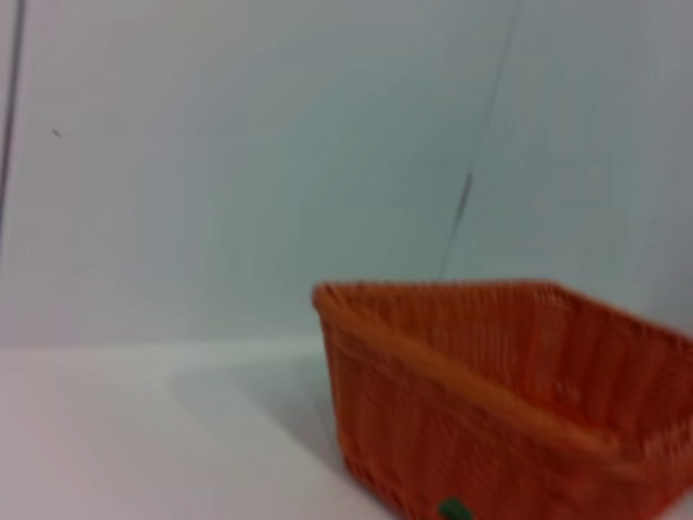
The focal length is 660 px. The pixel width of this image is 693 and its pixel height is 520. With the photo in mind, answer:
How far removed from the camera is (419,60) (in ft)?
1.71

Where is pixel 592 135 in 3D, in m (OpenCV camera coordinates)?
(0.256, -0.128, 0.671)

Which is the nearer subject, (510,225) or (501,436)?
(501,436)

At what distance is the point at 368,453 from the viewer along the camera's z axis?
370 millimetres

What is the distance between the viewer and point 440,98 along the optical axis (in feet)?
1.79

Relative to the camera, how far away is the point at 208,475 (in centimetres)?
36.1

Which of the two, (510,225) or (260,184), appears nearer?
(260,184)

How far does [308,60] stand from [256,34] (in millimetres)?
44

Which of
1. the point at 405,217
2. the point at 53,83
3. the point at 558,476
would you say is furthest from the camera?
the point at 405,217

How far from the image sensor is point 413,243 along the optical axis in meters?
0.59

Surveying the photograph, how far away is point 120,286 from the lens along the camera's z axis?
455mm

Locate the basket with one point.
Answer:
(508,394)

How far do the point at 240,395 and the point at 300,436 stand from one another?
0.183 feet

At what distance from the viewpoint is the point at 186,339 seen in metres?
0.50

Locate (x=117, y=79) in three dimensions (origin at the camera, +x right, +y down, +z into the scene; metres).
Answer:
(-0.135, -0.112, 0.405)

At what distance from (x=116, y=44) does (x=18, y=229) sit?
126 millimetres

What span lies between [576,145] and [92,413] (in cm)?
51.0

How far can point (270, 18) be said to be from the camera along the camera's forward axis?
0.44m
